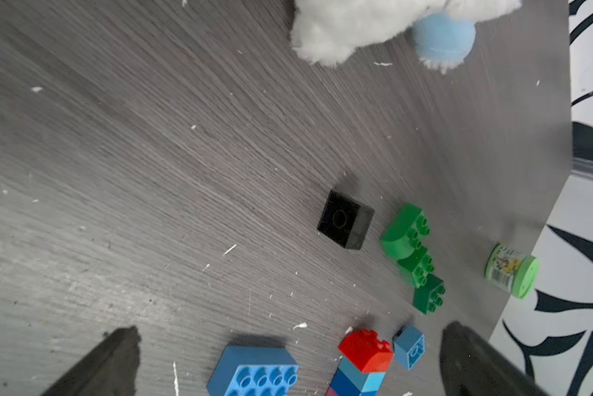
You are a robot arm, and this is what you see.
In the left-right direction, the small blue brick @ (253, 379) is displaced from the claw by 2.3 centimeters to the left.
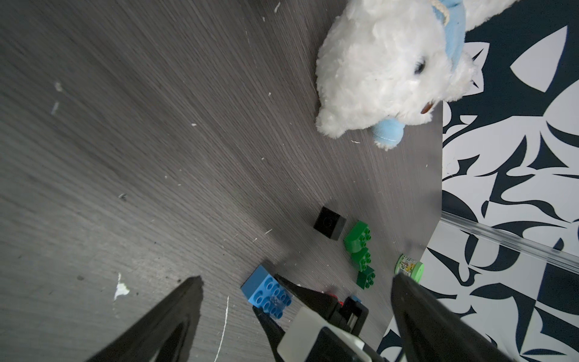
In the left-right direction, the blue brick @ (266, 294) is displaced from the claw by 3.2 centimeters to the left.
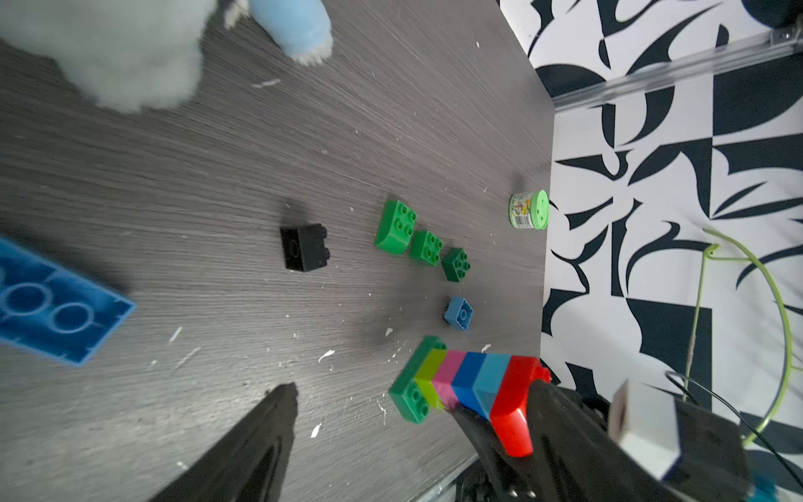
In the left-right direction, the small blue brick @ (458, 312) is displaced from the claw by 6.5 centimeters to the right.
